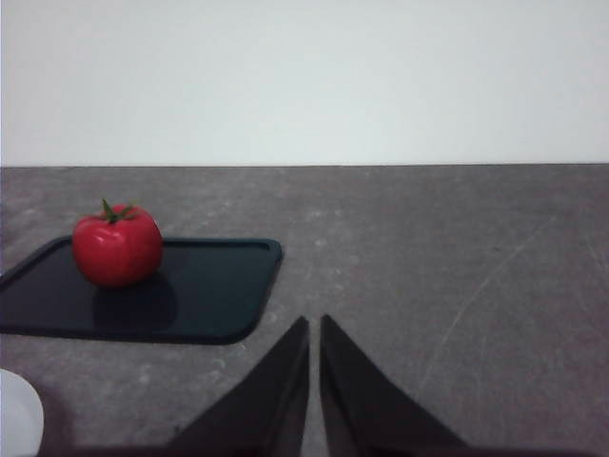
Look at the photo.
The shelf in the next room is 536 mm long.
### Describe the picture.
A red tomato with a green stem sits on a flat black tray on a speckled grey tabletop, with part of a white object at the lower left.

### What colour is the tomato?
The tomato is red.

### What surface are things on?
A speckled dark grey tabletop.

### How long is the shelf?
536 mm.

### If I'm looking through this camera, how far away is the surface at (326, 372), in cm? Tell me briefly.
Maybe 10.2 cm.

